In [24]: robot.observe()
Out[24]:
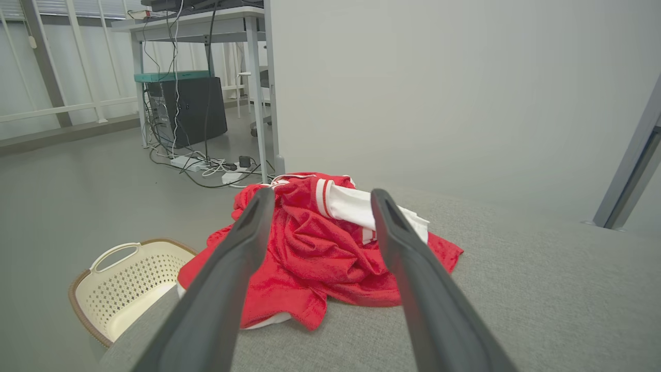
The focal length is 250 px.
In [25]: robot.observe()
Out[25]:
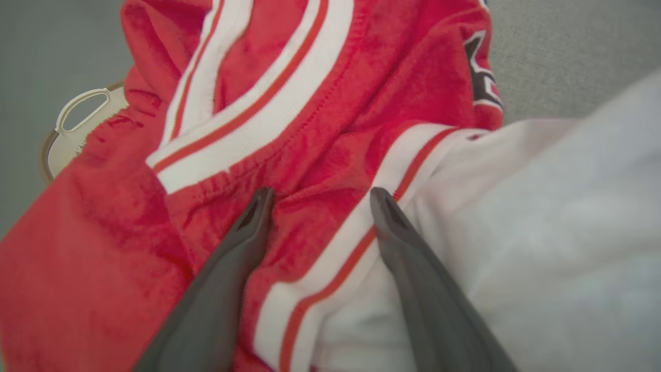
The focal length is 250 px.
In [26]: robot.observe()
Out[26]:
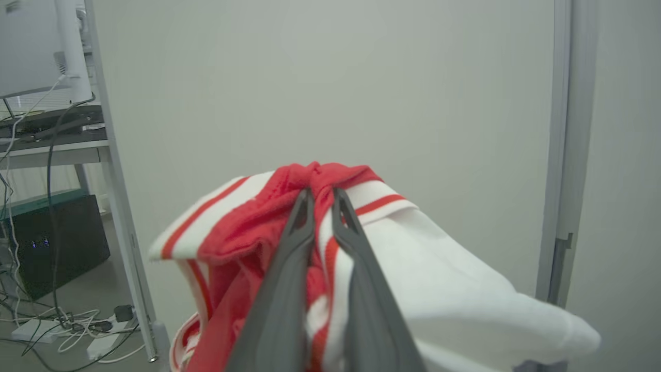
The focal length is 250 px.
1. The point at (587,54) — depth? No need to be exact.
The distance between the lens and the point at (587,54) is 43 cm.
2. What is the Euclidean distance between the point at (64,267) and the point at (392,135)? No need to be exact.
The actual distance between the point at (64,267) and the point at (392,135) is close to 190 cm.
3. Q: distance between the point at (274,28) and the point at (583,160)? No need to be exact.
The 3D distance between the point at (274,28) and the point at (583,160) comes to 66 cm.
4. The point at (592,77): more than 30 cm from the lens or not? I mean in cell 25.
Nope.
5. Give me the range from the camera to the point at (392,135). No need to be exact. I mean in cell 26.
The point at (392,135) appears at a camera distance of 52 cm.
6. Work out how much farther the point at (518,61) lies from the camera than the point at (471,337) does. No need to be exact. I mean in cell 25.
How much farther the point at (518,61) is than the point at (471,337) from the camera: 9 cm.
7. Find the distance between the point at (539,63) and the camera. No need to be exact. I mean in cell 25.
The point at (539,63) has a depth from the camera of 14 cm.
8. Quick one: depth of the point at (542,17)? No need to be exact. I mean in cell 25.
The depth at the point at (542,17) is 16 cm.
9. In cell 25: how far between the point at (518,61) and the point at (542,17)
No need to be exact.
The distance separating the point at (518,61) and the point at (542,17) is roughly 5 cm.
